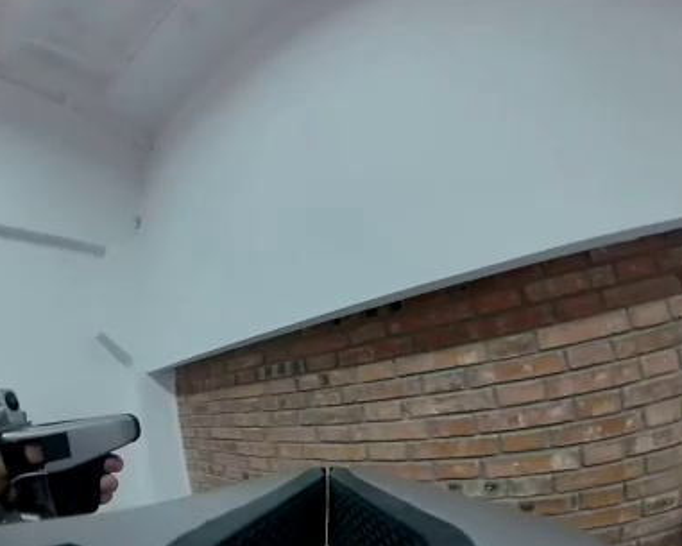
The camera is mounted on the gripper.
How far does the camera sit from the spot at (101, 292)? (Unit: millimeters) The depth is 1138 millimeters.
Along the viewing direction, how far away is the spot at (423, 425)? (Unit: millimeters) Around 617 millimeters.
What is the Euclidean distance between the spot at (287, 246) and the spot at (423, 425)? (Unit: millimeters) Looks like 619 millimeters.
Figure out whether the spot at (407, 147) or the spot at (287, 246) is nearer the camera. The spot at (407, 147), by the look of it.
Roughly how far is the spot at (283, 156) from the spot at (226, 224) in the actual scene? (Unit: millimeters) The distance is about 313 millimeters.
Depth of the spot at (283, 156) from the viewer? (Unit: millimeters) I'd estimate 882 millimeters.
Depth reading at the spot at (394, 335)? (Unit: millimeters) About 717 millimeters from the camera.
